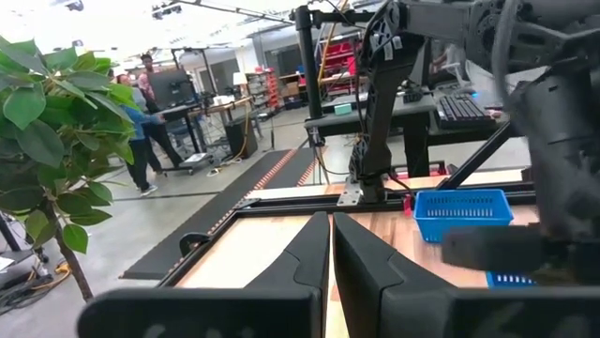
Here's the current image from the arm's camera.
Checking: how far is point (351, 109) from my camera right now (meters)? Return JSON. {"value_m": 1.160}
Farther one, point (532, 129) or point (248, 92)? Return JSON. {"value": "point (248, 92)"}
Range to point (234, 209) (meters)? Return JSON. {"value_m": 0.860}
